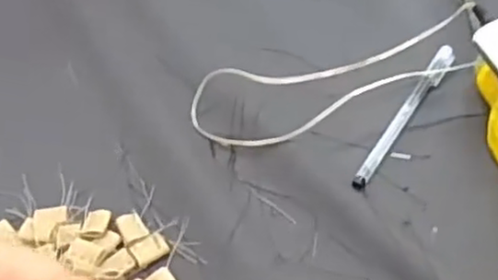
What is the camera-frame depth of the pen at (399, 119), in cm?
44.6
